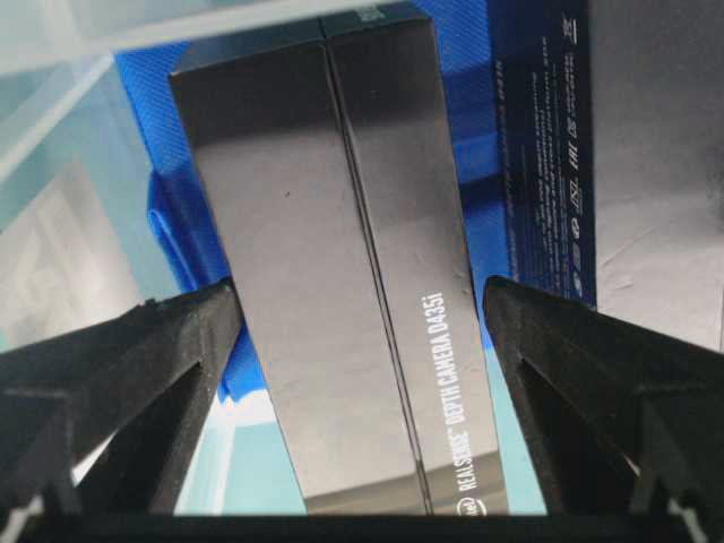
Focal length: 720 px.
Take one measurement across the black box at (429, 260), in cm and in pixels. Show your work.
Physical span ≈ 2.0 cm
Edge pixels: (376, 272), (467, 253)
Span in pixels = √((467 - 376)² + (272 - 253)²) = 93 px
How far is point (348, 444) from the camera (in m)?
0.18
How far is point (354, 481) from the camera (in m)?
0.18
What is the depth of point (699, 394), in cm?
9.2
